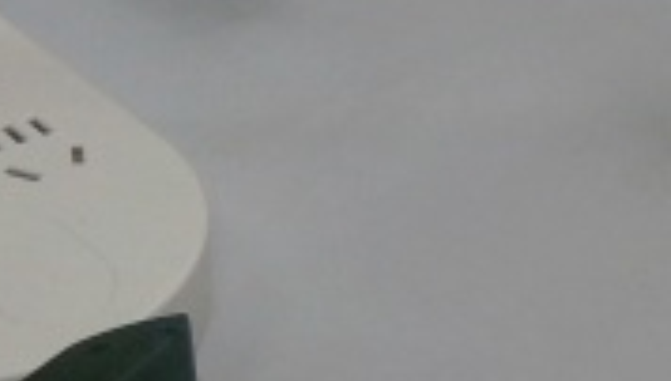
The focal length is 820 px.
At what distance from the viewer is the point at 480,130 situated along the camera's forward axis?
308mm

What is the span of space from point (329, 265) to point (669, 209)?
130 mm

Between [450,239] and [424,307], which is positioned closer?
[424,307]

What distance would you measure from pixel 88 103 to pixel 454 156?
119mm

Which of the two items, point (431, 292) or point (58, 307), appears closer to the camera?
point (58, 307)

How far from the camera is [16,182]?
208mm

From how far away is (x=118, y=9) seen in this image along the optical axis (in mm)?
336

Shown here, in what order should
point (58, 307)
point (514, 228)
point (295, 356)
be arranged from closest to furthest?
point (58, 307)
point (295, 356)
point (514, 228)

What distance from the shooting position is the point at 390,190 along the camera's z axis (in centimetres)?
27.3

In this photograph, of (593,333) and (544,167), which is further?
(544,167)

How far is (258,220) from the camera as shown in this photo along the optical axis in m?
0.25

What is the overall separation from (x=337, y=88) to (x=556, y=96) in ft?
0.30

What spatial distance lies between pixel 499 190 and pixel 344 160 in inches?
2.10

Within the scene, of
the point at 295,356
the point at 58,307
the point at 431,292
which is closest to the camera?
the point at 58,307

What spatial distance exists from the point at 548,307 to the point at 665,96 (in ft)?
0.51

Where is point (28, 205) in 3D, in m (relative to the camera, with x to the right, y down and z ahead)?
(-0.067, 0.004, 0.203)

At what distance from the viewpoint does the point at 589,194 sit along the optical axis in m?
0.28

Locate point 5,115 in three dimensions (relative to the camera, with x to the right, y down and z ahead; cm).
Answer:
(-7.9, -1.7, 22.6)

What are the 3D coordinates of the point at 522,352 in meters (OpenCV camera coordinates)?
(0.052, 0.045, 0.223)

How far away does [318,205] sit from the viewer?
0.861 ft

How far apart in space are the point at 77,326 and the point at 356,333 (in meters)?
0.07

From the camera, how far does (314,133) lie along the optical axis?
291 mm

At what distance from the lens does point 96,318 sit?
17.8 cm
